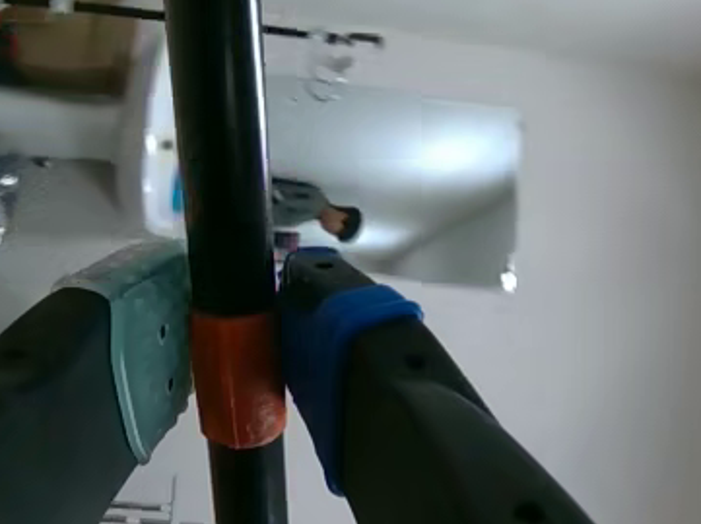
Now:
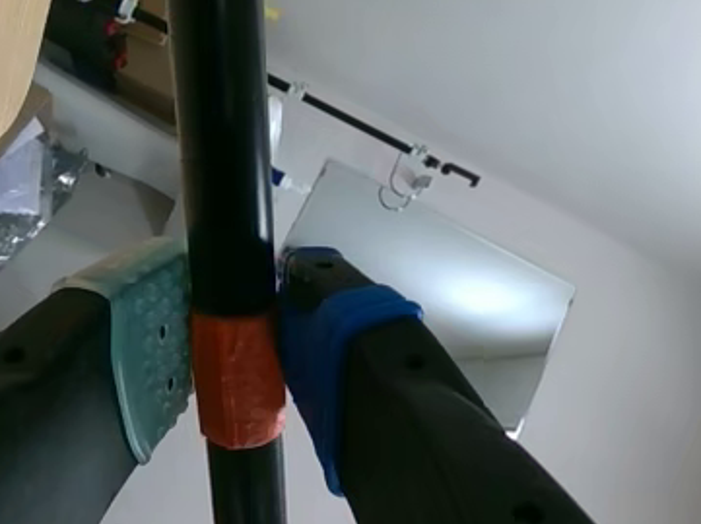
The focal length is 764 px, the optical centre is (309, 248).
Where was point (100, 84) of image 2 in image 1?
[8, 81]
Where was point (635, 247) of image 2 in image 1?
[566, 53]
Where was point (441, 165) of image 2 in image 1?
[345, 39]
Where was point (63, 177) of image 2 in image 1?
[3, 180]
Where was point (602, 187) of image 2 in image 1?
[513, 7]
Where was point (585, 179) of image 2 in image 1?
[494, 5]
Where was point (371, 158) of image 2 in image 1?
[293, 57]
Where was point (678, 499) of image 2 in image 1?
[678, 272]
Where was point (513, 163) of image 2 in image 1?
[423, 15]
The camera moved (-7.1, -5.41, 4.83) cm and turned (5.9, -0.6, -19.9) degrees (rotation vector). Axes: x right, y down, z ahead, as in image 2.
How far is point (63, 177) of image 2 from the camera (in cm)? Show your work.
Same point in image 1: (3, 180)
Lens distortion: small
With the camera's turn undone = (3, 180) rotated by (-5.9, 0.6, 19.9) degrees = (43, 160)
Disparity in x = 43 - 63 = -20 px
Pixels from centre = 43 - 309 = -266 px
Depth = (focal length × move right - pixels from centre × move ahead) / disparity = (764 × (-7.1) - (-266) × 4.83) / (-20) = (-5424.4 - (-1284.78)) / (-20) = -4139.62 / (-20) = 207.0 cm
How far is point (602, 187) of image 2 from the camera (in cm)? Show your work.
Same point in image 1: (513, 7)
Lens distortion: small
With the camera's turn undone = (513, 7) rotated by (-5.9, 0.6, 19.9) degrees = (572, 172)
Disparity in x = 572 - 602 = -30 px
Pixels from centre = 572 - 309 = 263 px
Depth = (focal length × move right - pixels from centre × move ahead) / disparity = (764 × (-7.1) - 263 × 4.83) / (-30) = (-5424.4 - 1270.29) / (-30) = -6694.69 / (-30) = 223.2 cm
